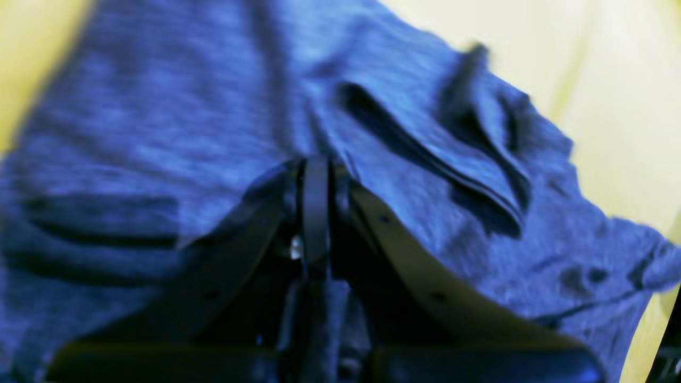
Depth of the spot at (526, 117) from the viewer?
16.0cm
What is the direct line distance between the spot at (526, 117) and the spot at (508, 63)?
3.5cm
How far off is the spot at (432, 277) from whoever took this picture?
6.1cm
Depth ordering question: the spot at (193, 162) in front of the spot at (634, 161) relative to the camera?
Yes
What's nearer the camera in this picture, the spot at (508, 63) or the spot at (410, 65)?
The spot at (410, 65)
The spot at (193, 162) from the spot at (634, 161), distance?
31.0cm
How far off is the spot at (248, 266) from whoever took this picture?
6.5cm
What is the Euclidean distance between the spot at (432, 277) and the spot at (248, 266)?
4.0cm
